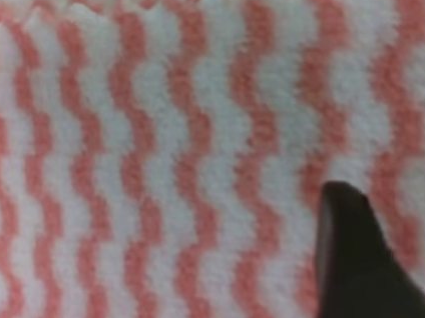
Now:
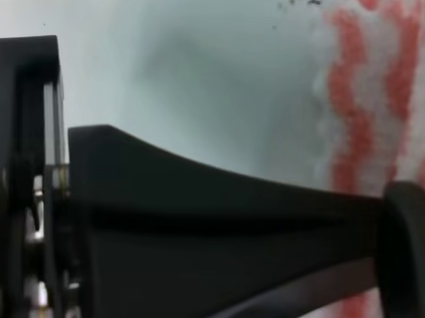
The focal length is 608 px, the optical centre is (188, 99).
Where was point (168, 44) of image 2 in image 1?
out of view
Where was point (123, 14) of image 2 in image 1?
out of view
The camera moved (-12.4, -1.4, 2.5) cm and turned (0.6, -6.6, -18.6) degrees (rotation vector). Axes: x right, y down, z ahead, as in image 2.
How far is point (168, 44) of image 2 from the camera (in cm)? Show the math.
Same point in image 1: out of view, so can't triangulate
Estimated depth ≈ 17.8 cm
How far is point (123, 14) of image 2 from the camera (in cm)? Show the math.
Same point in image 1: out of view, so can't triangulate
Estimated depth ≈ 18.5 cm
